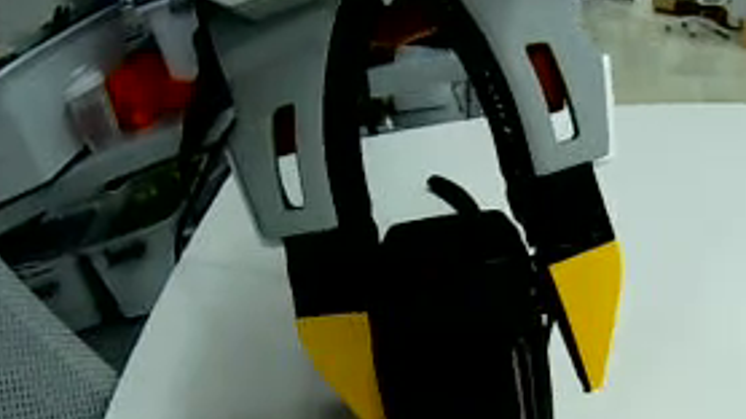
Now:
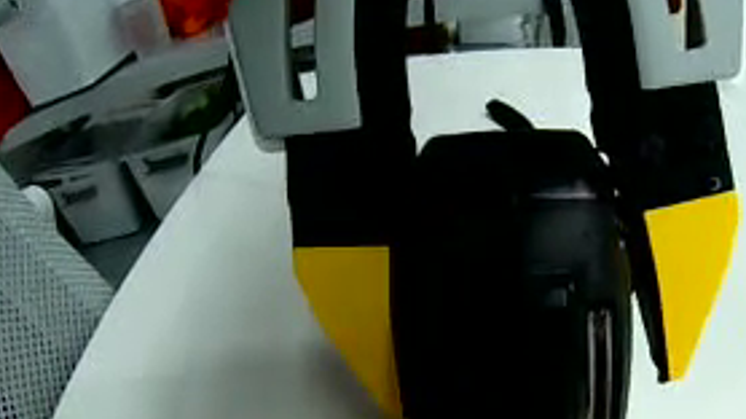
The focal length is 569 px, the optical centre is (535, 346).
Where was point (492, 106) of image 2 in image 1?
[432, 181]
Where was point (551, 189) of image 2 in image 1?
[480, 258]
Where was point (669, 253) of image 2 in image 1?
[572, 294]
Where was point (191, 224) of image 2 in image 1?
[180, 307]
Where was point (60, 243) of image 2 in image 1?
[64, 332]
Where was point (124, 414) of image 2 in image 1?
out of view
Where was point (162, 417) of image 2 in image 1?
out of view
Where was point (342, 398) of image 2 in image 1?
out of view
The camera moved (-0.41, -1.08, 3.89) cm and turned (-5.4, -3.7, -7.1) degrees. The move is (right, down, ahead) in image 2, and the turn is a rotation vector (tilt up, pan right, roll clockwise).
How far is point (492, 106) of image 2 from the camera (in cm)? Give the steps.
Same point in image 1: (432, 181)
Lens distortion: too large to triangulate
Depth ≈ 33.5 cm
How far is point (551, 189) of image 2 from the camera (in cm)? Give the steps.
Same point in image 1: (480, 258)
Lens distortion: small
With the camera's turn undone = (480, 258) rotated by (5.4, 3.7, 7.1) degrees = (531, 199)
Disparity in x = 531 - 551 = -20 px
Pixels from centre = 531 - 535 = -4 px
Depth = (focal length * move right - pixels from centre * move ahead) / disparity = (569 * (-0.41) - (-4) * 3.89) / (-20) = (-233.29 - (-15.56)) / (-20) = -217.73 / (-20) = 10.9 cm
